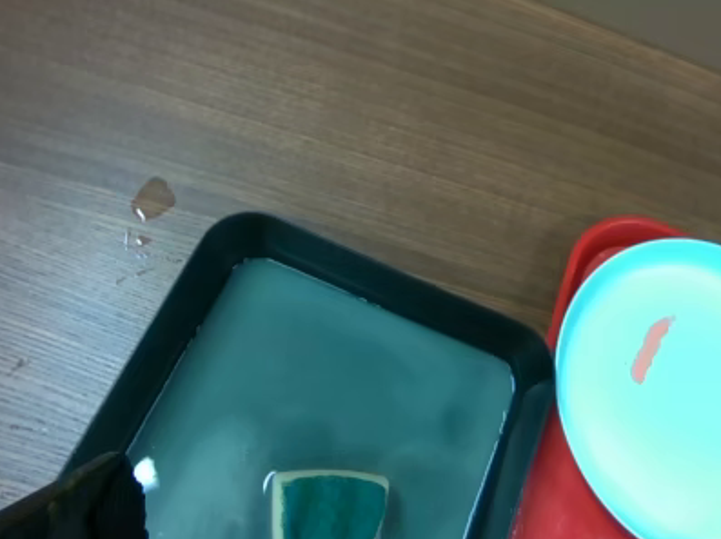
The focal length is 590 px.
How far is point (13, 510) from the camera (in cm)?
7.3
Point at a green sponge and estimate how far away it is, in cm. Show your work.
Pixel: (329, 509)
Opposite edges: (273, 536), (378, 536)
Apparent span = 378 − 273 = 105 px
Physical span ≈ 4.8 cm
Depth = focal length × physical span / apparent span = 590 × 4.8 / 105 = 27.0 cm
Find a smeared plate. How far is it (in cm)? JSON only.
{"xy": [687, 320], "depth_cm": 35.8}
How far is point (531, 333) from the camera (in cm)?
30.0
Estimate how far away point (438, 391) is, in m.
0.318
